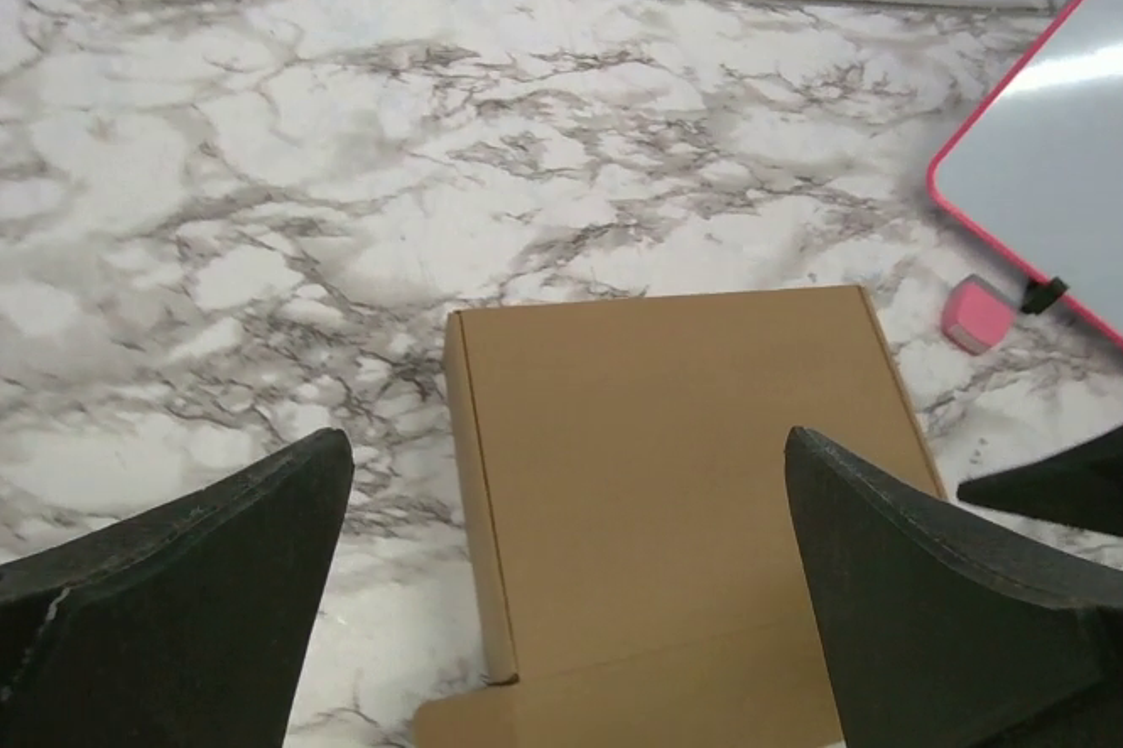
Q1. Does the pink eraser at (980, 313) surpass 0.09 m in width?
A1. no

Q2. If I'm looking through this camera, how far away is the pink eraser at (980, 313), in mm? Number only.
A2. 540

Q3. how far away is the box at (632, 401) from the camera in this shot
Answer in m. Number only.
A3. 0.385

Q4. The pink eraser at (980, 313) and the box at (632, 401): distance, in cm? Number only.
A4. 31.2

